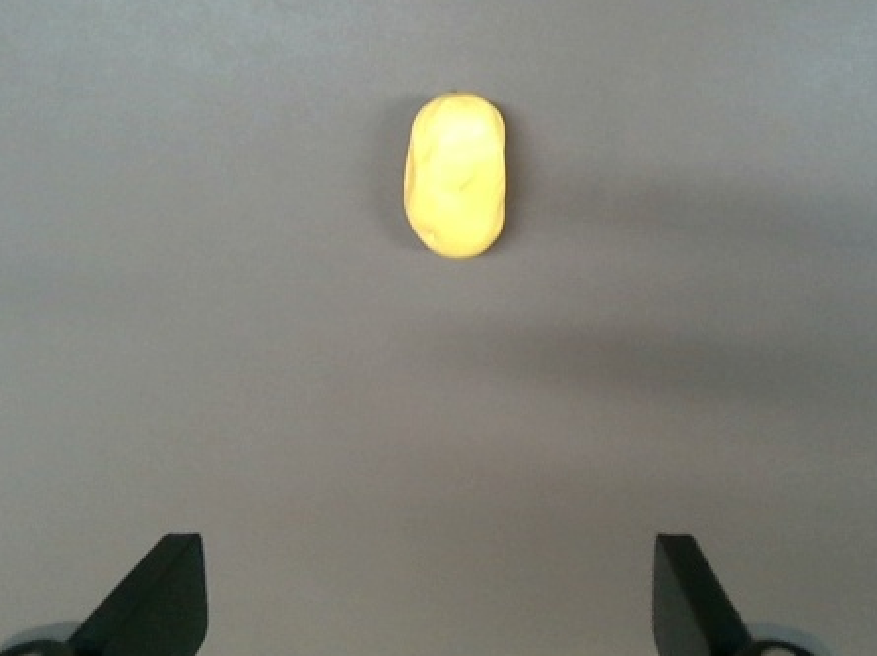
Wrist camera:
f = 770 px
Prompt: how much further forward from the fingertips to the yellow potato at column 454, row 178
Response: 25.1 centimetres

